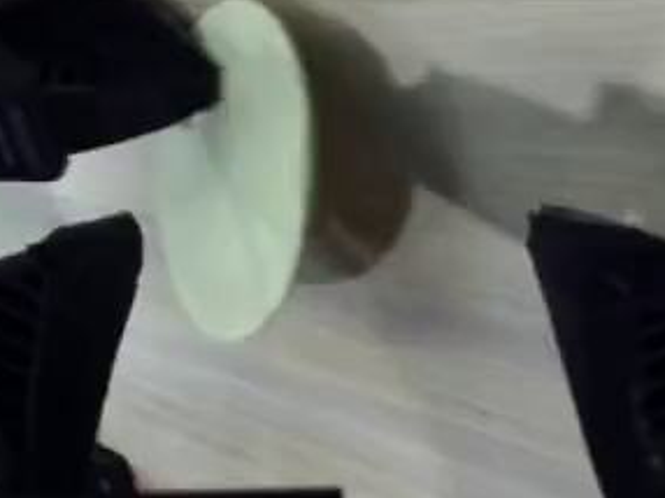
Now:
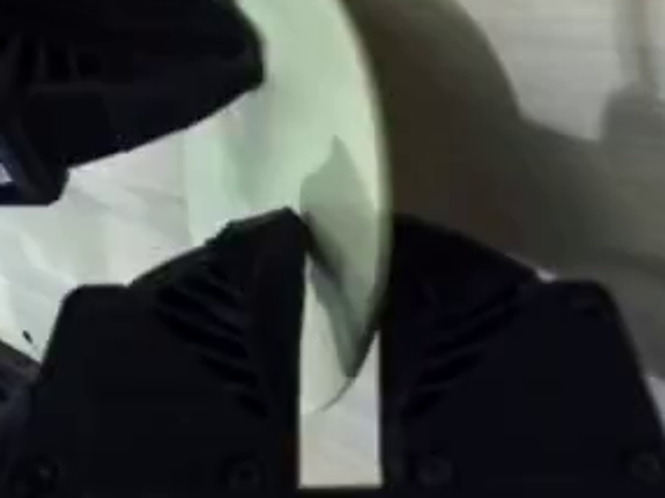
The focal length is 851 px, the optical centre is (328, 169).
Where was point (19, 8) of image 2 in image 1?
[45, 45]
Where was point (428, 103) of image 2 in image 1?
[350, 121]
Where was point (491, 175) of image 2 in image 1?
[396, 174]
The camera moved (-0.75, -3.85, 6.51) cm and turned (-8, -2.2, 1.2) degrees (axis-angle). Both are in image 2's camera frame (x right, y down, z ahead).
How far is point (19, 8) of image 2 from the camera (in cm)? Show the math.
In image 1: (45, 45)
Lens distortion: small
With the camera's turn undone = (45, 45) rotated by (8, 2.2, -1.2) degrees = (69, -72)
Shift in y = -72 - 8 = -80 px
Pixels from centre = -72 - 169 = -241 px
Depth = (focal length · move down - pixels from centre · move ahead) / shift = (851 · (-3.85) - (-241) · 6.51) / (-80) = (-3276.35 - (-1568.91)) / (-80) = -1707.44 / (-80) = 21.3 cm
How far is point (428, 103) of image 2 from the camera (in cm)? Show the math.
In image 1: (350, 121)
Lens distortion: small
With the camera's turn undone = (350, 121) rotated by (8, 2.2, -1.2) degrees = (381, -1)
Shift in y = -1 - 103 = -104 px
Pixels from centre = -1 - 169 = -170 px
Depth = (focal length · move down - pixels from centre · move ahead) / shift = (851 · (-3.85) - (-170) · 6.51) / (-104) = (-3276.35 - (-1106.7)) / (-104) = -2169.65 / (-104) = 20.9 cm
